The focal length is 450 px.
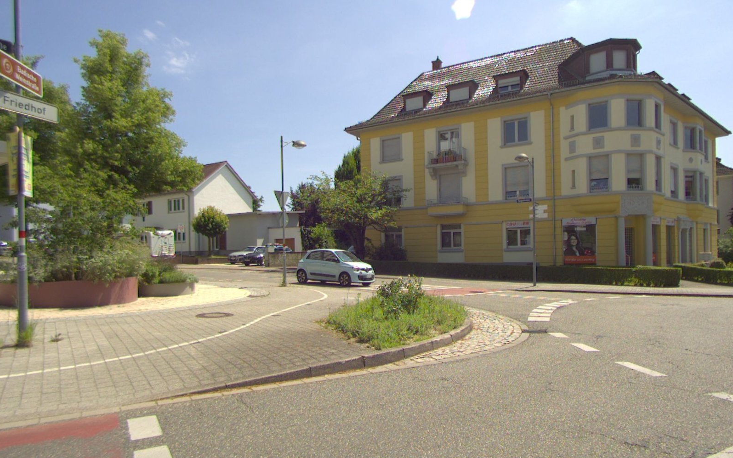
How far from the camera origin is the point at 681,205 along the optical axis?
32.2 metres

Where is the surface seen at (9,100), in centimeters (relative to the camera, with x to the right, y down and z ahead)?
(-500, -173, 645)

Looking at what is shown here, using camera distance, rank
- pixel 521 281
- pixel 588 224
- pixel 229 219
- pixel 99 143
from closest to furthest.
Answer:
1. pixel 521 281
2. pixel 99 143
3. pixel 588 224
4. pixel 229 219

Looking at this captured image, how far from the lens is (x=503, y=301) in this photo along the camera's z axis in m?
13.6

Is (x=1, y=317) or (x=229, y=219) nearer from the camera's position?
(x=1, y=317)

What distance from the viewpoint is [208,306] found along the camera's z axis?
1032cm

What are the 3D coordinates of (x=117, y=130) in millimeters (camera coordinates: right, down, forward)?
(-14165, -5347, 26096)

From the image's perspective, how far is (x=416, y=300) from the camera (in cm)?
1019

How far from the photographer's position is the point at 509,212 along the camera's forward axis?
2959 cm

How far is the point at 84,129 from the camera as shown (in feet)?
79.3

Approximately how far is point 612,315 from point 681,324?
150 cm

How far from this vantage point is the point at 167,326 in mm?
7845

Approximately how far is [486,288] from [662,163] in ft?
66.2

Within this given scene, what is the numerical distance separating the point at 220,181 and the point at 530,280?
37.2 m

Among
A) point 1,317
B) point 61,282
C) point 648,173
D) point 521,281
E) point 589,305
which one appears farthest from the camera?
point 648,173

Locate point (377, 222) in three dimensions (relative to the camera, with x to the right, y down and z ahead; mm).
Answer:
(741, -424, 29681)

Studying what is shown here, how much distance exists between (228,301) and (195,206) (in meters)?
37.3

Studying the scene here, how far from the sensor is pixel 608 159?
26245 millimetres

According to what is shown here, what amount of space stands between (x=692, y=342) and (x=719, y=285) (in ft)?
51.0

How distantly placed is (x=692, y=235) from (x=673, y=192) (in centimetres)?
537

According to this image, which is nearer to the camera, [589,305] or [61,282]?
[61,282]

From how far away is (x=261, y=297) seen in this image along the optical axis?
12.3 m

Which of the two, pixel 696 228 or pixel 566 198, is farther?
pixel 696 228
